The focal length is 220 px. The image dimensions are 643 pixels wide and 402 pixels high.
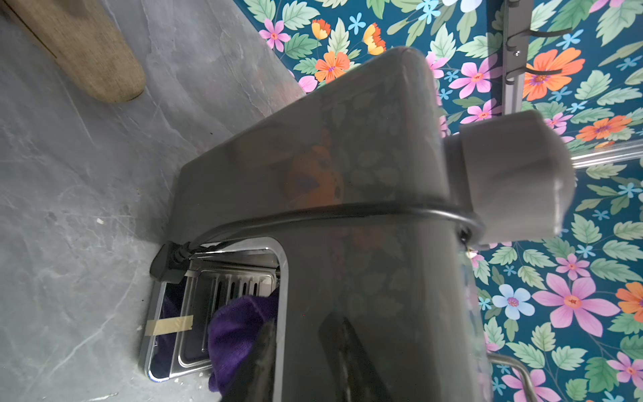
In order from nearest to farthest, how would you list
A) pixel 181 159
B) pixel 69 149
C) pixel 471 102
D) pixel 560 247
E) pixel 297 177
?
pixel 297 177 → pixel 69 149 → pixel 181 159 → pixel 471 102 → pixel 560 247

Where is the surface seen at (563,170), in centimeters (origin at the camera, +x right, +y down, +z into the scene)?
(12.9, -1.5, 11.5)

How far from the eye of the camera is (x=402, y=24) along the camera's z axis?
426 mm

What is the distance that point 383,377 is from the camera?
89mm

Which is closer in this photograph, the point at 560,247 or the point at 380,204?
the point at 380,204

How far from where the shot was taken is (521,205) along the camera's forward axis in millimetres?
124

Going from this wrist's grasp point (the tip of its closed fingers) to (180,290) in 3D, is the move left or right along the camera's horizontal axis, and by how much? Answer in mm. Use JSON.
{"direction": "left", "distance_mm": 133}

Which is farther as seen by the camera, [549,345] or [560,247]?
[560,247]

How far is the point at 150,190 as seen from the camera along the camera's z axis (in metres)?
0.249

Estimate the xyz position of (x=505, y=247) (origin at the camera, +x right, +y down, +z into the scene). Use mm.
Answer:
(618, 135, 713)

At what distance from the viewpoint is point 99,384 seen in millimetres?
194

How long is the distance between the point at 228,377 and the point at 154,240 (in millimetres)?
154

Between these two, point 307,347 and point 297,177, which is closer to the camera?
point 307,347

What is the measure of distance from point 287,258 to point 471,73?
0.594 m

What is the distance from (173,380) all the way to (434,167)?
309 mm

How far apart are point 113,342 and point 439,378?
0.266m

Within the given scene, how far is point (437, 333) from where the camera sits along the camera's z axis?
8.4 cm

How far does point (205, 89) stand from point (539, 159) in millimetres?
367

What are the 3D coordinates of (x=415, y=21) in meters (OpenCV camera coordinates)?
(0.196, -0.317, 0.421)

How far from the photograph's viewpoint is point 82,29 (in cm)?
19.4

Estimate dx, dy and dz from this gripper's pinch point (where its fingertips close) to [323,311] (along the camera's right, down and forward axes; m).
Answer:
(0.006, -0.001, 0.014)

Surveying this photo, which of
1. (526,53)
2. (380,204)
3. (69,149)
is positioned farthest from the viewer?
(526,53)

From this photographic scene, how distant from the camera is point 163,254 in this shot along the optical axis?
21.3 cm

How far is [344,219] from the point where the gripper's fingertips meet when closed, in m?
0.050

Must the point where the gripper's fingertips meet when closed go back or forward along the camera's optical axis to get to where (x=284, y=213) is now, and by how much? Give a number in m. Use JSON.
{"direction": "forward", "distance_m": 0.045}

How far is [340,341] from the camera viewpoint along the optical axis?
0.326ft

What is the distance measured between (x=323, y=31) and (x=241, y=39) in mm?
164
